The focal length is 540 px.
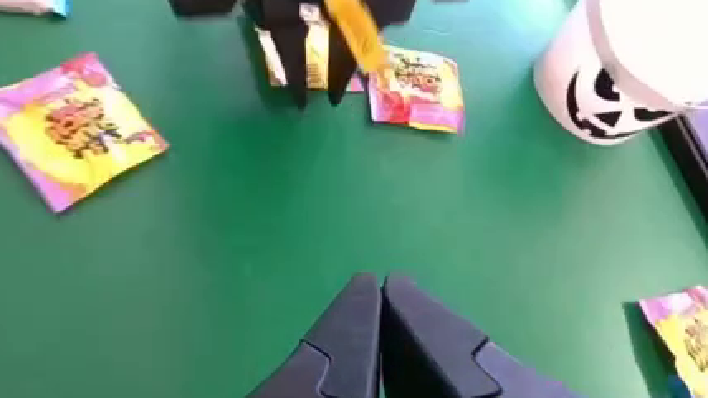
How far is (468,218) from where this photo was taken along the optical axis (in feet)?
1.286

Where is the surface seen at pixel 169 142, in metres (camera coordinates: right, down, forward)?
(-0.114, -0.035, 0.327)

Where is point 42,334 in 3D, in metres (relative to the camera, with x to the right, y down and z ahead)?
(-0.154, 0.067, 0.256)

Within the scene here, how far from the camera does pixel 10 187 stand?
0.917 ft

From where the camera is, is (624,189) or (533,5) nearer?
(624,189)

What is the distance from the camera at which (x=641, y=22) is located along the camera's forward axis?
0.384 m

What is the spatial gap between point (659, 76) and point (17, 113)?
0.420 meters

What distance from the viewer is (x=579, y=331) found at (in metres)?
0.383

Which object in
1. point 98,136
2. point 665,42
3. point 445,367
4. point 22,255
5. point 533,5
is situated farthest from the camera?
point 533,5

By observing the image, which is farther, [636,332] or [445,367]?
[636,332]

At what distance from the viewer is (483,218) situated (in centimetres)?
39.7

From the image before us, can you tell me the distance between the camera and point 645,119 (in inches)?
17.14

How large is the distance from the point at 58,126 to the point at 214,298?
0.131 metres

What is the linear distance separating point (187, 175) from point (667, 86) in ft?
1.119

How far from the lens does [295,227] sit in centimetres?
33.5

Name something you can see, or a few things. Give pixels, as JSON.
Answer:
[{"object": "yellow packet", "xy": [351, 28]}]

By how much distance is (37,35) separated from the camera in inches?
12.78

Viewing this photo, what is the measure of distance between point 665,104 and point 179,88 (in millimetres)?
352
